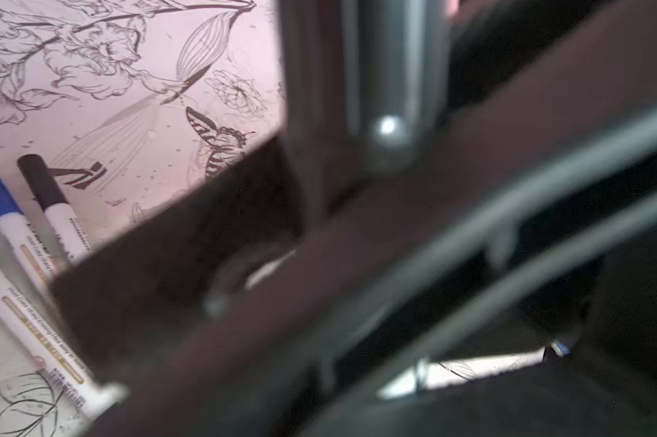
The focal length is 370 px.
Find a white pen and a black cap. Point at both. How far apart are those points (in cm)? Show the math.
White pen: pixel (27, 325), depth ≈ 19.9 cm
Black cap: pixel (31, 163), depth ≈ 22.7 cm
Gap in the image plane ≈ 9.0 cm
Depth gap = 22.7 - 19.9 = 2.8 cm
Distance = √(gap in the image plane² + depth gap²) = √(9.0² + 2.8²) = 9.4 cm
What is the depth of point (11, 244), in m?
0.209
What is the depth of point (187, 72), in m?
0.373
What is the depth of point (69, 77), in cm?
29.9
